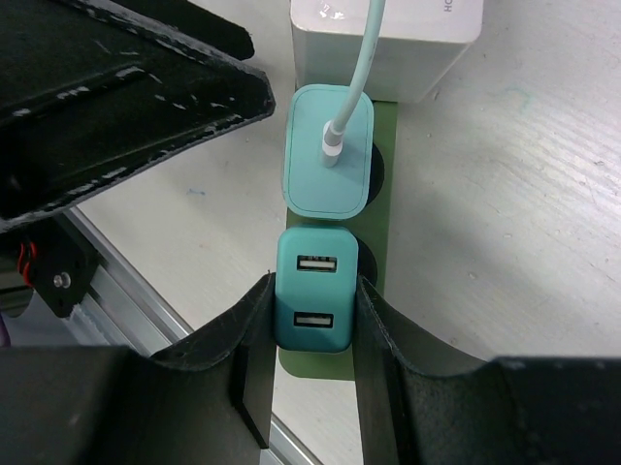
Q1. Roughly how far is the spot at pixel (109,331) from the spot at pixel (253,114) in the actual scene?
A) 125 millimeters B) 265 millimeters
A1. B

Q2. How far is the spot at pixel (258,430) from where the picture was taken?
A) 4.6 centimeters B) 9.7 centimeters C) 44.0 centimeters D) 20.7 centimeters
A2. B

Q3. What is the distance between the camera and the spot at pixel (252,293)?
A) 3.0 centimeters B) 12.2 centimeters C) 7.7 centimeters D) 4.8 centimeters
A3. B

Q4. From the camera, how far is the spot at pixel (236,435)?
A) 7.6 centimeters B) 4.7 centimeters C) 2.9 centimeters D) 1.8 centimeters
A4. A

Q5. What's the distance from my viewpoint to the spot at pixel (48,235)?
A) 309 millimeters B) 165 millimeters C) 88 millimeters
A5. A

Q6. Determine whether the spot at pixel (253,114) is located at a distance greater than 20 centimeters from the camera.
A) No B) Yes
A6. A

